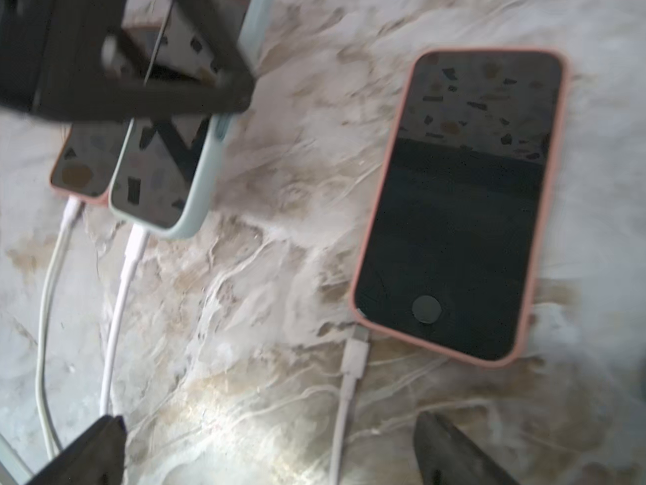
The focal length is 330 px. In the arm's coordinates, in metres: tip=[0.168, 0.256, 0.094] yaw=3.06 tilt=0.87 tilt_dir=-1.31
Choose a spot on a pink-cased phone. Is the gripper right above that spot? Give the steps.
Pink-cased phone: pixel (454, 353)
Where the gripper would land: (334, 406)
Gap right in the picture ≈ 0.055 m
Gap up in the picture ≈ 0.022 m
Picture right, in the arm's axes = (cos(yaw), sin(yaw)) = (cos(3.06), sin(3.06)) = (-0.997, 0.082)
Picture up, in the arm's axes = (-sin(yaw), cos(yaw)) = (-0.082, -0.997)
Move = gap right * picture right + gap up * picture up = 0.055 * (-0.997, 0.082) + 0.022 * (-0.082, -0.997) = (-0.057, -0.017) m
Goal = tip + move = (0.168, 0.256) + (-0.057, -0.017) = (0.111, 0.239) m
Length of the move = sqrt((-0.057)^2 + (-0.017)^2) = 0.059 m
Lined up (within 0.02 m)? 0.059 >= 0.02, so no
